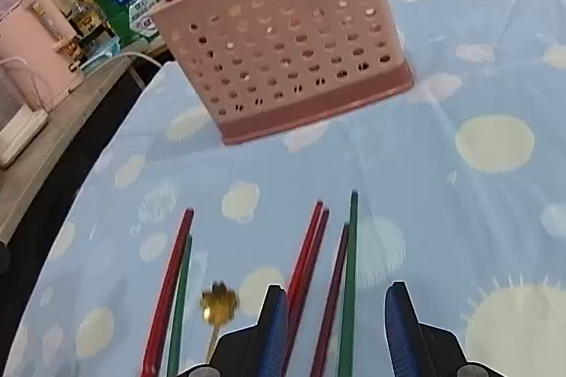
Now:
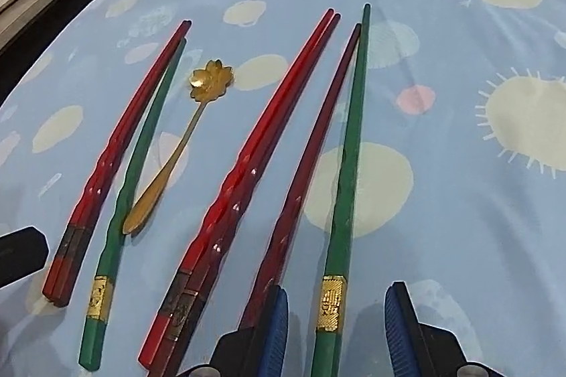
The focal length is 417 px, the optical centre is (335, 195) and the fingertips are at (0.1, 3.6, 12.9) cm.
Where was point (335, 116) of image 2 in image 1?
[329, 355]
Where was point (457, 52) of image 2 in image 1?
[441, 260]
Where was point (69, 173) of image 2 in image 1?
out of view
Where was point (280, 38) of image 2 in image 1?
[275, 242]
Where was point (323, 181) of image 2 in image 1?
out of view
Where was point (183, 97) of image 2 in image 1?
[198, 318]
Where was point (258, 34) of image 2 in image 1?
[255, 235]
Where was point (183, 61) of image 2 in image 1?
[193, 267]
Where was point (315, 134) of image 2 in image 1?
out of view
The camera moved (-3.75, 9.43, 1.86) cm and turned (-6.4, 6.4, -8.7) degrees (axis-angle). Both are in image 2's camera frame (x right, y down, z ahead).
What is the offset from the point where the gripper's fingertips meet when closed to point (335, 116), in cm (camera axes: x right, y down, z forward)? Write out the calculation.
Same point in image 1: (329, 355)
Lens distortion: small
Without the rotation = (329, 355) rotated by (6.4, -6.4, 8.7) degrees = (263, 299)
Shift in y = 299 − 116 = 183 px
Pixels from centre = 299 − 195 = 104 px
Depth = (focal length × move down − pixels from centre × move ahead) / shift = (417 × 9.43 − 104 × 1.86) / 183 = (3932.31 − 193.44) / 183 = 3738.87 / 183 = 20.4 cm
Right of the camera = (x − centre x) × depth / focal length = (335 − 335) × 20.4 / 417 = 0.0 cm
Down from the camera = (y − centre y) × depth / focal length = (116 − 195) × 20.4 / 417 = -3.9 cm
Offset = (right, down, depth) − fingertips = (0.0, -3.9, 20.4) − (0.1, 3.6, 12.9) = (-0.1, -7.5, 7.5) cm
Would the fingertips close on that exact spot? no
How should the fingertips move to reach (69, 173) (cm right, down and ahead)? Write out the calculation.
Same point in image 1: out of view, so can't triangulate
Depth ≈ 21.1 cm
Right of the camera ≈ -15.8 cm
Down from the camera ≈ -1.3 cm
Offset = (right, down, depth) − fingertips = (-15.8, -1.3, 21.1) − (0.1, 3.6, 12.9) = (-15.9, -4.9, 8.2) cm
Would the fingertips close on that exact spot? no
